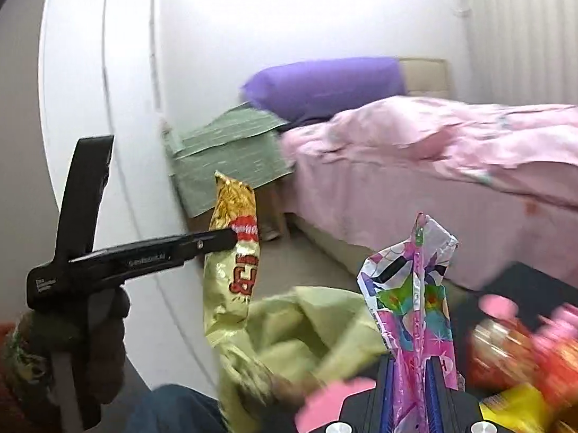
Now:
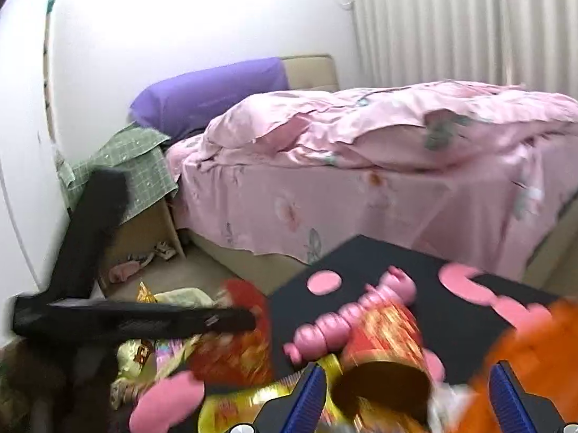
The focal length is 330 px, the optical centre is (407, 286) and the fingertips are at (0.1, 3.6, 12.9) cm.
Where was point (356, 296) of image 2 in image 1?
[534, 326]
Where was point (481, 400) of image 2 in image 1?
out of view
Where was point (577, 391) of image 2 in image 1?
out of view
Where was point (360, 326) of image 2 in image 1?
[557, 357]
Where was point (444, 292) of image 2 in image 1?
out of view
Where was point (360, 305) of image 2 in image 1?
[545, 336]
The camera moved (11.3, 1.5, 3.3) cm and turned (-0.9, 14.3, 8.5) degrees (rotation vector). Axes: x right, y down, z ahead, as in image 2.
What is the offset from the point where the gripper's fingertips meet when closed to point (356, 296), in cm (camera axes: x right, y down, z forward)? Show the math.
Match in image 1: (534, 326)
Lens distortion: too large to triangulate
Depth by eye: about 35.8 cm
Right of the camera = (x - centre x) * depth / focal length = (356 - 407) * 35.8 / 330 = -5.5 cm
Down from the camera = (y - centre y) * depth / focal length = (296 - 286) * 35.8 / 330 = 1.1 cm
Offset = (right, down, depth) - fingertips = (-5.5, 1.1, 35.8) - (0.1, 3.6, 12.9) = (-5.6, -2.5, 22.9) cm
Between the fingers? no
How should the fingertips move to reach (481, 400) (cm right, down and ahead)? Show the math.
Match in image 1: out of view, so can't triangulate
Depth by eye: about 15.3 cm
Right of the camera: about 3.6 cm
Down from the camera: about 5.6 cm
Offset = (right, down, depth) - fingertips = (3.6, 5.6, 15.3) - (0.1, 3.6, 12.9) = (3.5, 2.0, 2.4) cm
Between the fingers? no
